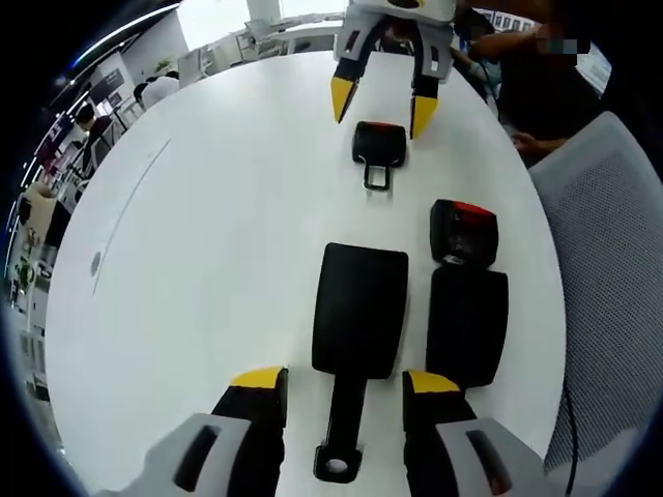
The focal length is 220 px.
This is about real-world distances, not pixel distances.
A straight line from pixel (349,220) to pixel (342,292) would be 2.8 in long.
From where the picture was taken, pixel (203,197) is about 7.2 in away.
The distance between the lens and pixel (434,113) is 8.9 in.
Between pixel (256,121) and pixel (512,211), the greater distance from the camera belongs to pixel (256,121).
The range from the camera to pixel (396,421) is 4.5 in.
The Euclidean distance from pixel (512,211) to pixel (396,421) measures 8.5 in.
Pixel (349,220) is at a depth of 6.6 in.
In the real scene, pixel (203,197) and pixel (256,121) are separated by 5.1 in, point to point.
